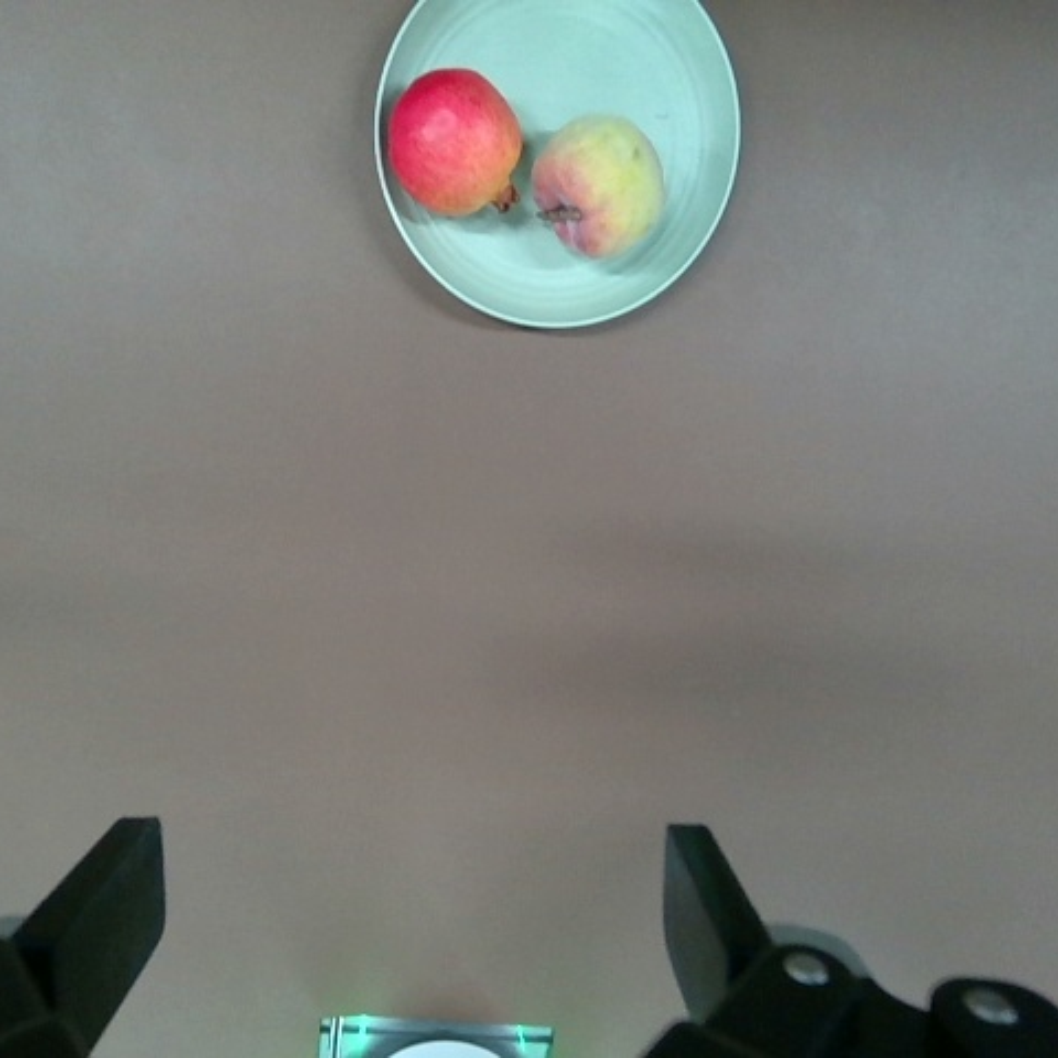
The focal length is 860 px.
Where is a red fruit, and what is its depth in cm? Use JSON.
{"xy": [455, 131], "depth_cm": 46.6}
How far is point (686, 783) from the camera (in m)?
0.652
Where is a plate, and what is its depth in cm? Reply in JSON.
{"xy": [644, 60], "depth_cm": 53.5}
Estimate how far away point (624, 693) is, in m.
0.633
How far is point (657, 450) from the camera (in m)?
0.593
